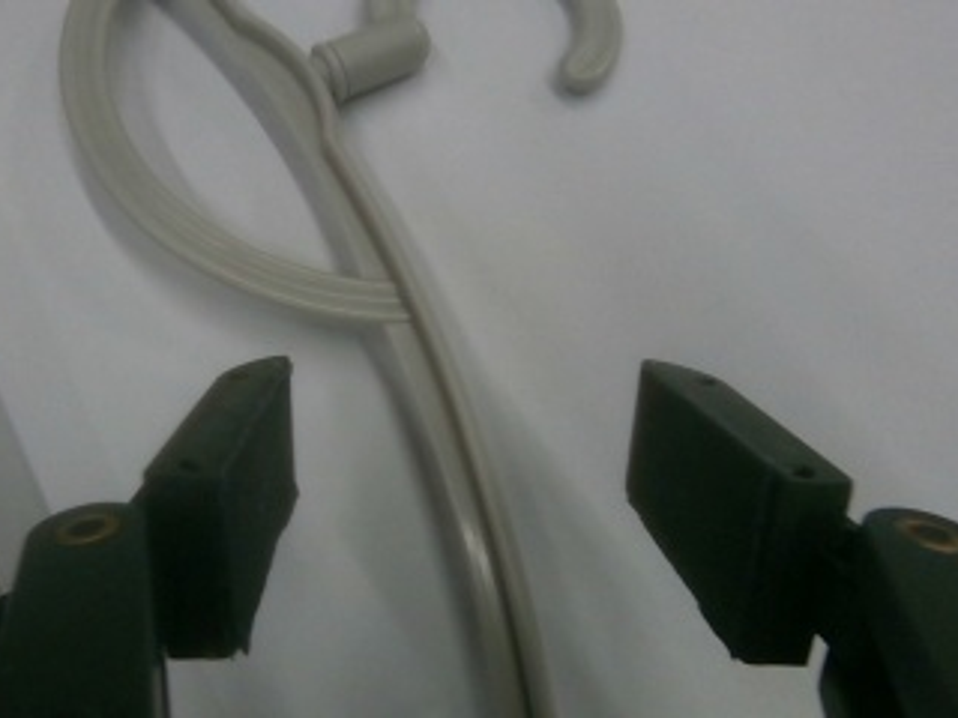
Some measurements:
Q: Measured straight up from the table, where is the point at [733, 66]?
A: about 0 millimetres
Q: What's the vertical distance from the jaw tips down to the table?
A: about 17 millimetres
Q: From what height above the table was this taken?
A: about 124 millimetres
